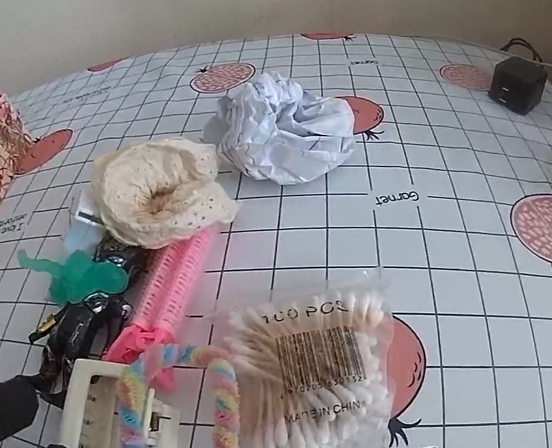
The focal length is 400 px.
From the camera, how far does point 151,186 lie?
0.23 metres

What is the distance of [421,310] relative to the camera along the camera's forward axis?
0.638 ft

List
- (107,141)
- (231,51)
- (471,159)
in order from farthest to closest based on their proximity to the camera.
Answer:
(231,51) > (107,141) > (471,159)

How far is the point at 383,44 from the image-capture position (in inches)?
16.96

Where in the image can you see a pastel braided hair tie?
[179, 425]

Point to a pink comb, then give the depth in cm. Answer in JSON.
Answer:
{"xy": [167, 283], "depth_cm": 19.4}

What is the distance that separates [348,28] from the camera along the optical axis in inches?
19.99

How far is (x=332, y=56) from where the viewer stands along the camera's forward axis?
0.41 metres

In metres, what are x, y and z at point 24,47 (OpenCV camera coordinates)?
(-0.392, -0.327, 0.517)

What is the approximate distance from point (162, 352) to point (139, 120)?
0.27m

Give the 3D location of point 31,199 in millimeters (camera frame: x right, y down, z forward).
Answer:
(-212, -34, 304)

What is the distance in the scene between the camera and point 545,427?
0.14 meters

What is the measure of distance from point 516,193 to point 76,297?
0.29 meters

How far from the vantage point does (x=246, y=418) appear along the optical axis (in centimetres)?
14.4

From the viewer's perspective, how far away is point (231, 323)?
175 millimetres

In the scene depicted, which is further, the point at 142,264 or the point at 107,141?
the point at 107,141

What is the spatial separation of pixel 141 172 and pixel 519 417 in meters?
0.24

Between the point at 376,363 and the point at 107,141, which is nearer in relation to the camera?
the point at 376,363

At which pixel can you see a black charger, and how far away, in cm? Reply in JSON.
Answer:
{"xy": [514, 86], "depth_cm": 31.0}

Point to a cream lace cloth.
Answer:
(163,188)

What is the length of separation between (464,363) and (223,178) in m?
0.20
